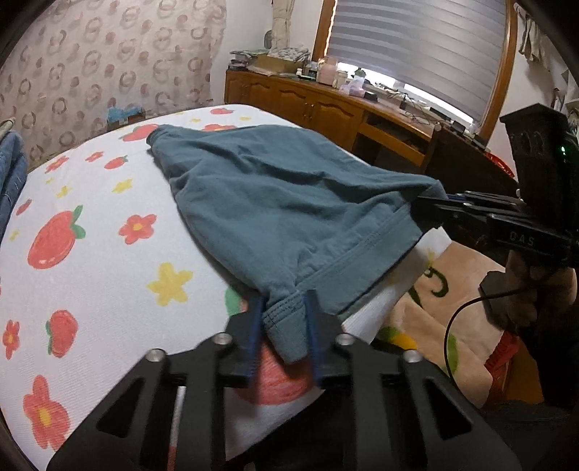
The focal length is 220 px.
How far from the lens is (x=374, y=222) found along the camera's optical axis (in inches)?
6.64

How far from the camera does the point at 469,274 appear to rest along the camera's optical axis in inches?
18.93

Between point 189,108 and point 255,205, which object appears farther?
point 189,108

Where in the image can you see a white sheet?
[91,283]

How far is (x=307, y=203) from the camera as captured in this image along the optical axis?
0.176 metres

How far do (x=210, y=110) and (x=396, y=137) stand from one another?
99.9 cm

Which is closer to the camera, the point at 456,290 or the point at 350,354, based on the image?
the point at 350,354

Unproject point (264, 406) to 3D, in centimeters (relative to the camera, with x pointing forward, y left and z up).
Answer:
(9.2, 1.0, -8.2)

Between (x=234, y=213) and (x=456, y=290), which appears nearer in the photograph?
(x=234, y=213)

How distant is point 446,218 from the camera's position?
14.4cm

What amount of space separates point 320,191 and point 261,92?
5.620 ft

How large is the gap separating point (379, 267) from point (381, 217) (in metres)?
0.045

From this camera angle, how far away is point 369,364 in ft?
0.211

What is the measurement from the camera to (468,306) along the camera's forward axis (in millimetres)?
410

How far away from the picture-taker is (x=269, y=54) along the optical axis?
139.6cm

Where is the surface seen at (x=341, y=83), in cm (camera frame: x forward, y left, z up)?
(126.6, -41.7, 115.6)

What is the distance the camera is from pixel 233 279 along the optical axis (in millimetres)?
142

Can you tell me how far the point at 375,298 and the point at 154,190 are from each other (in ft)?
0.716
